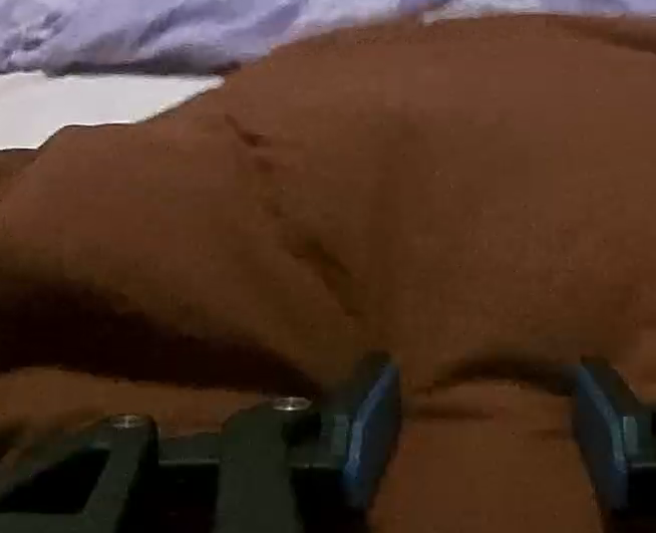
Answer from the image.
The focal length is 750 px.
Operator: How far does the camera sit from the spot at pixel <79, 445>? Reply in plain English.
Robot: Looking through the camera, the spot at pixel <79, 445> is about 9 centimetres away.
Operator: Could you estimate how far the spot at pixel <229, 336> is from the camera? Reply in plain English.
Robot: In this image, the depth of the spot at pixel <229, 336> is roughly 15 centimetres.
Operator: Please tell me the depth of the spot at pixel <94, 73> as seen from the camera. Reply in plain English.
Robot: The spot at pixel <94, 73> is at a depth of 66 centimetres.
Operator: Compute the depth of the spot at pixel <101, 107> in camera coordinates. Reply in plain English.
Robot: The distance from the camera to the spot at pixel <101, 107> is 58 centimetres.
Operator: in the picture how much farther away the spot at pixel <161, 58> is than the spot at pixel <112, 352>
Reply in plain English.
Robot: Seen from the camera, the spot at pixel <161, 58> lies further off than the spot at pixel <112, 352> by about 47 centimetres.
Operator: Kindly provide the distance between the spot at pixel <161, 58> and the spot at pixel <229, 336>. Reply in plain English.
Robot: Taking depth into account, the spot at pixel <161, 58> and the spot at pixel <229, 336> are 53 centimetres apart.
